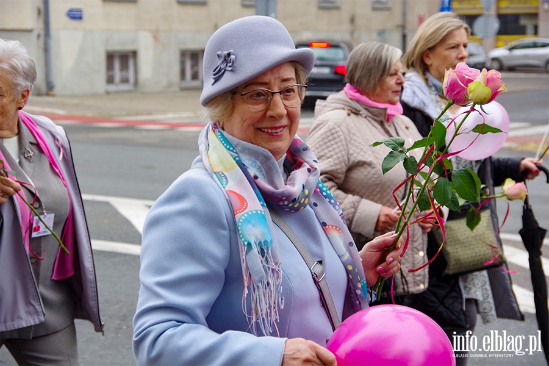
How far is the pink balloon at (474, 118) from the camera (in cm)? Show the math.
Endpoints: (446, 129), (509, 129)
Real size ≈ 30.1 cm
Apparent size = 509 - 446 = 63 px
Focal length ≈ 680 px
Distance from the camera = focal length * real size / apparent size = 680 * 30.1 / 63 = 324.9 cm
